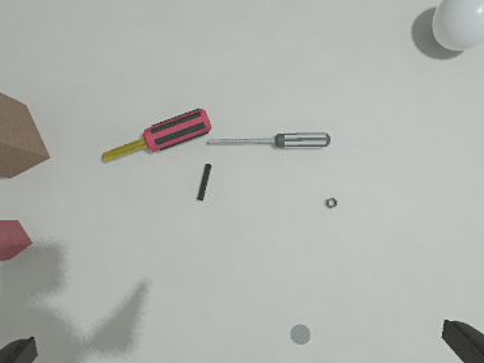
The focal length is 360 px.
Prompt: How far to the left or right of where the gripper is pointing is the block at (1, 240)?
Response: 226 mm left

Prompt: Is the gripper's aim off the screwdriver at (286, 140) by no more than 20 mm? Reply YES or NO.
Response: NO

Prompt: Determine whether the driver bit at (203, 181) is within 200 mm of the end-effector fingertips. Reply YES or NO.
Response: NO

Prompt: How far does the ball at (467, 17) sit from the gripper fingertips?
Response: 369 mm

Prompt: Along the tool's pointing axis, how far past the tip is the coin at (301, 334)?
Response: 242 mm

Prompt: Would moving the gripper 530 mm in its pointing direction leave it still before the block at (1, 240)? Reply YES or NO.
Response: NO

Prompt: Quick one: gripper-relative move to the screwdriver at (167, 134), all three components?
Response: 64 mm left, 9 mm up, 301 mm forward

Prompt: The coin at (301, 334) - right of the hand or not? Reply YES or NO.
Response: YES

